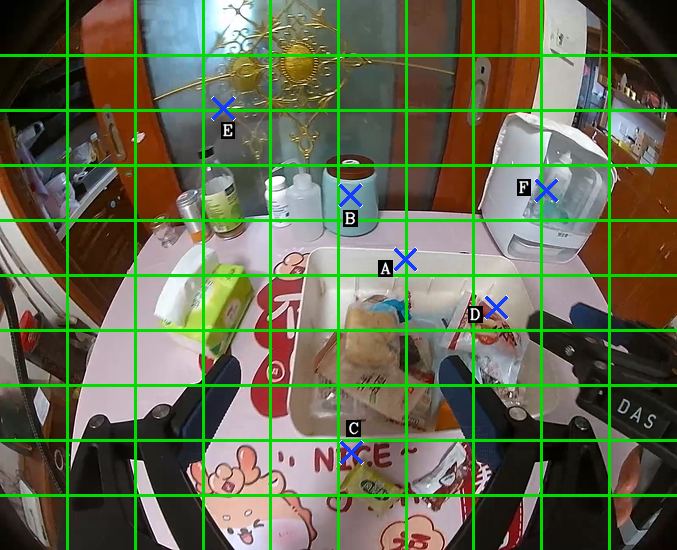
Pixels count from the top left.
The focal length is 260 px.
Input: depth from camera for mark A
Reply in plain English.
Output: 36.1 cm, roughly.
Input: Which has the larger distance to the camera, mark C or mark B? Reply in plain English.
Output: mark B
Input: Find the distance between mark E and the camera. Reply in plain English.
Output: It's about 39.1 cm away.
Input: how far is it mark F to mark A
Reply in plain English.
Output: Roughly 32.7 cm in a straight line.
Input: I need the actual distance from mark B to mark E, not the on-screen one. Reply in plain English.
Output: About 31.9 cm.
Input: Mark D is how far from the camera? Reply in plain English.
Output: Around 37.6 cm.
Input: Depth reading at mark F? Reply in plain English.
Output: Depth: 34.5 cm.
